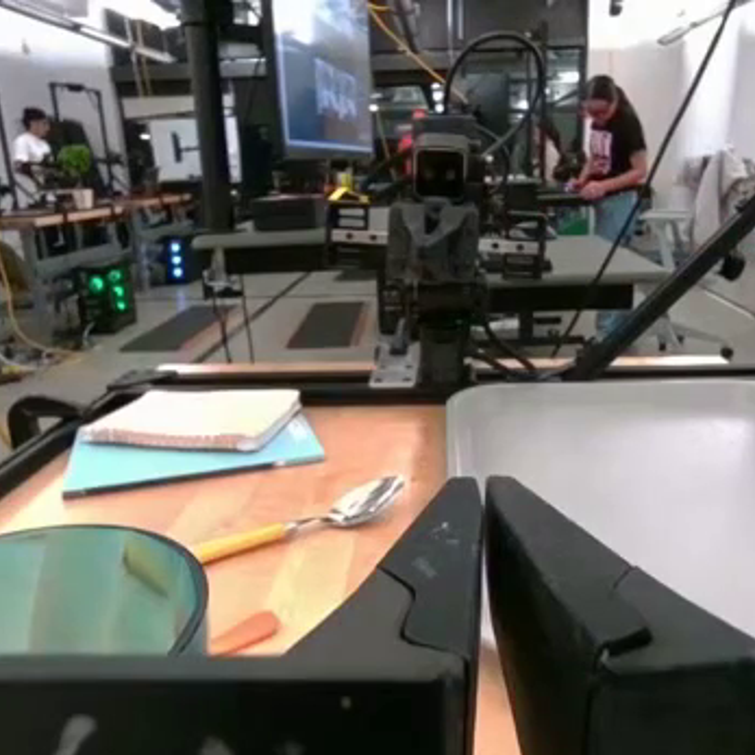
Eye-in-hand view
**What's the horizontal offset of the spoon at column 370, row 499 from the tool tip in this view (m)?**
left by 0.046

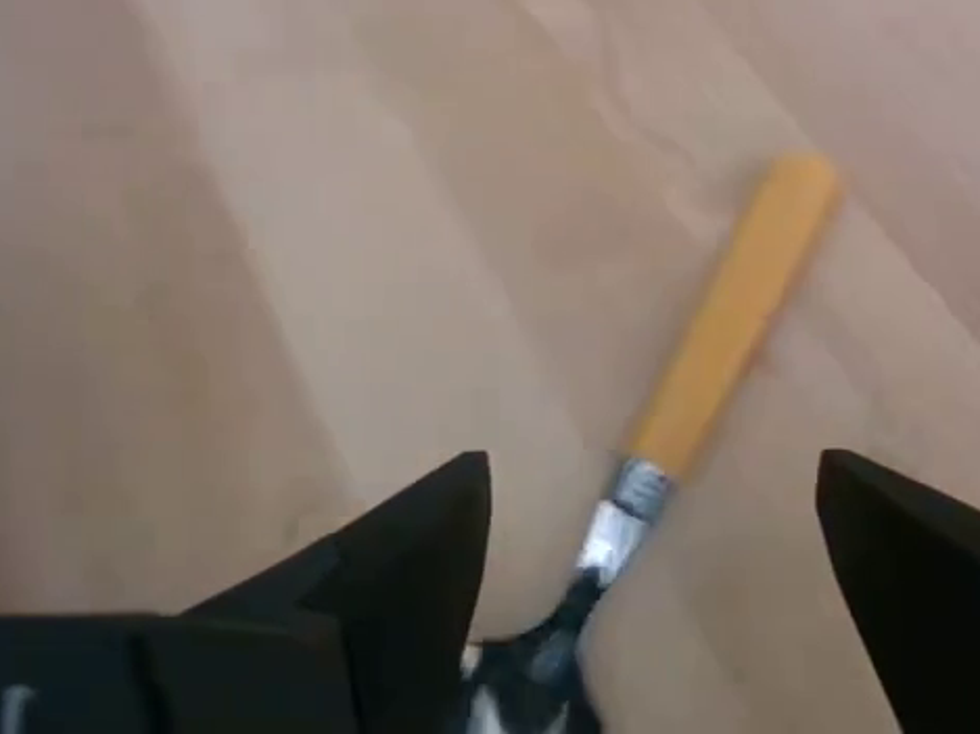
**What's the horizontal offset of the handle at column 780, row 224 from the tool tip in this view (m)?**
right by 0.037

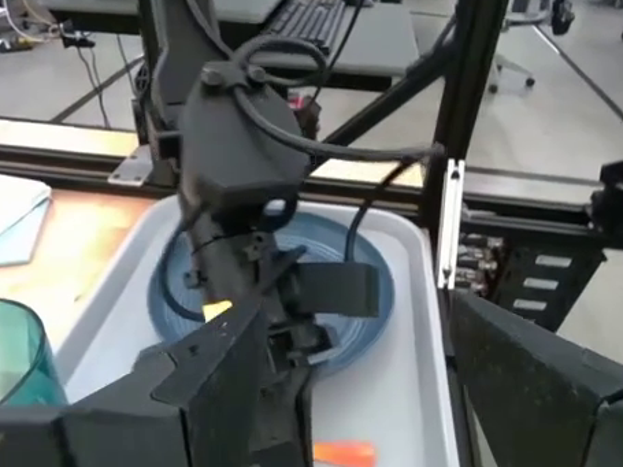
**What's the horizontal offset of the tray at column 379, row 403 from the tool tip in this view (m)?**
right by 0.042

